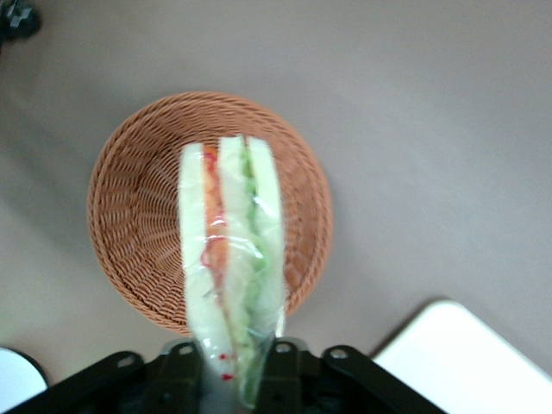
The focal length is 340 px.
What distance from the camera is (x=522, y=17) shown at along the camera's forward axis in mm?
364

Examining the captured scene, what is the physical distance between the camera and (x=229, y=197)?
136mm

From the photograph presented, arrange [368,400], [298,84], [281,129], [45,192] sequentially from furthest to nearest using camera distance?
1. [45,192]
2. [298,84]
3. [281,129]
4. [368,400]

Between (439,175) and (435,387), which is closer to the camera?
(439,175)

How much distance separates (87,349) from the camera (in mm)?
502

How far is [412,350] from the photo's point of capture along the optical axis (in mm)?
443

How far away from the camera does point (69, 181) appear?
0.46 m

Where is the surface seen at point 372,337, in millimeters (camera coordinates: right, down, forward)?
(127, 170, 450)

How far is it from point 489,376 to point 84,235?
0.58m

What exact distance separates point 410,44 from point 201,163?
34.4 cm

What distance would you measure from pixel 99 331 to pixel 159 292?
145 millimetres

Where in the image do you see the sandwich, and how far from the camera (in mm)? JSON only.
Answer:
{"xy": [231, 259], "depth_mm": 126}

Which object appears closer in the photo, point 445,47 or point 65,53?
point 445,47

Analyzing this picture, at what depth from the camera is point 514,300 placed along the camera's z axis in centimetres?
42.0

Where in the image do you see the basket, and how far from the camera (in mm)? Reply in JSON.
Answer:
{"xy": [129, 224], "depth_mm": 437}

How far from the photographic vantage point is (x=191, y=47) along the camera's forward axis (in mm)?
406

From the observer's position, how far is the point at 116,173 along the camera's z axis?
402mm

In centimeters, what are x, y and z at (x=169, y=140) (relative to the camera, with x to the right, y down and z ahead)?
(-13.5, -8.8, 41.4)

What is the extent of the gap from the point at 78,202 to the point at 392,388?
1.582 ft
